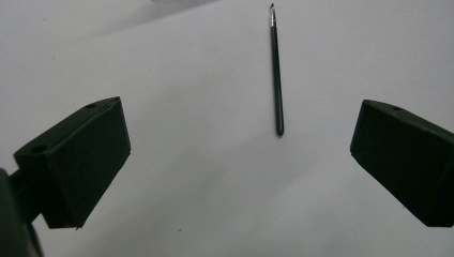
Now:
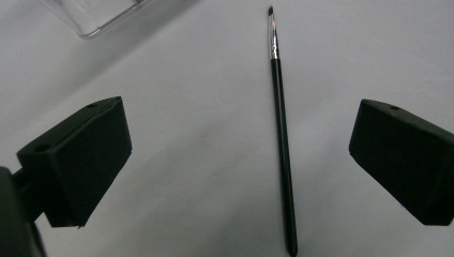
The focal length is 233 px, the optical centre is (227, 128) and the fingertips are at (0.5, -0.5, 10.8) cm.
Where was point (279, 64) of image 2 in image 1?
[275, 30]
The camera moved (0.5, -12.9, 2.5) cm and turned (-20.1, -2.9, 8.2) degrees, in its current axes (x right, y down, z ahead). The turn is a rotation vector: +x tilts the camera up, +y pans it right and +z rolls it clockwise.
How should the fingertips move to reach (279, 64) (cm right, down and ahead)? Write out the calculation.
Same point in image 1: (275, 30)
Lens distortion: small
With the camera's turn undone = (275, 30) rotated by (20.1, 2.9, -8.2) degrees = (277, -100)
Disparity in y = -100 - 64 = -164 px
Pixels from centre = -100 - 128 = -228 px
Depth = (focal length · move down - pixels from centre · move ahead) / disparity = (233 · (-12.9) - (-228) · 2.5) / (-164) = (-3005.7 - (-570)) / (-164) = -2435.7 / (-164) = 14.9 cm
Right of the camera = (x - centre x) · depth / focal length = (279 - 227) · 14.9 / 233 = 3.3 cm
Down from the camera = (y - centre y) · depth / focal length = (64 - 128) · 14.9 / 233 = -4.1 cm
Offset = (right, down, depth) - fingertips = (3.3, -4.1, 14.9) - (0.5, -0.5, 10.8) = (2.8, -3.6, 4.1) cm
Between the fingers? no
